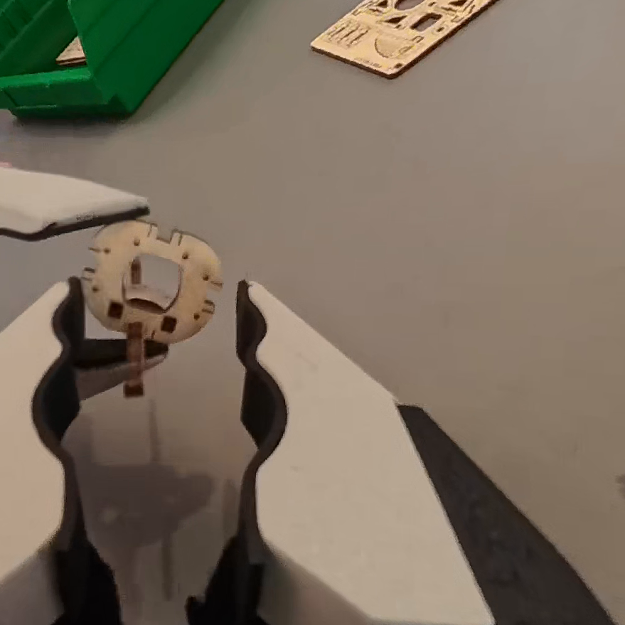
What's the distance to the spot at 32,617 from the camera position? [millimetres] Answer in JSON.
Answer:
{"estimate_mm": 62}
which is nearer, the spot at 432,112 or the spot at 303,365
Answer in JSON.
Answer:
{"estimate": "spot at 303,365"}
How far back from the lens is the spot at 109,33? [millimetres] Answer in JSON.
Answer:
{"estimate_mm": 430}
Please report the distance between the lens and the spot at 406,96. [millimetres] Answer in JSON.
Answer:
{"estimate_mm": 375}
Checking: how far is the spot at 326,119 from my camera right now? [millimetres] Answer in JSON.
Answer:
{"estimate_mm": 386}
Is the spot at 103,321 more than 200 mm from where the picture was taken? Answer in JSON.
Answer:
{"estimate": false}
